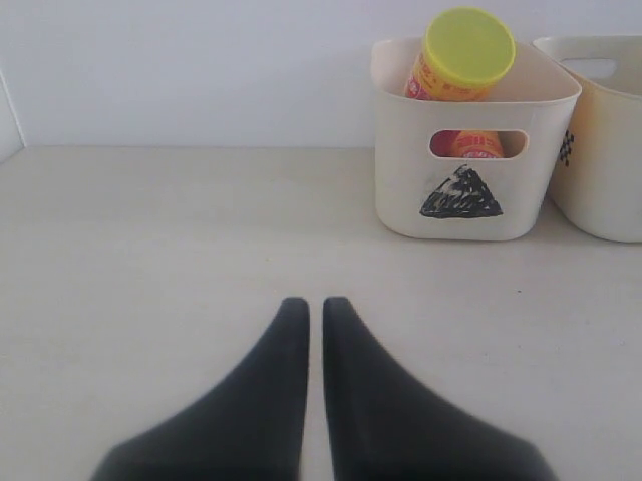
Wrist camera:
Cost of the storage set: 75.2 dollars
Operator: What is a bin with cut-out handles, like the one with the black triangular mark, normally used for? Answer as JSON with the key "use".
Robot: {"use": "storing and carrying items"}
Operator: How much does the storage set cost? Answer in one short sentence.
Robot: The storage set costs 75.2 dollars.
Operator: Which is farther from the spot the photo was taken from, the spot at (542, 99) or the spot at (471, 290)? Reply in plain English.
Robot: That's the spot at (542, 99).
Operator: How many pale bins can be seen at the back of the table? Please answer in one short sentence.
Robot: There are two pale bins.
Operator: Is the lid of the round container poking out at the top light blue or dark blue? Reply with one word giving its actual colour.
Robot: Yellow
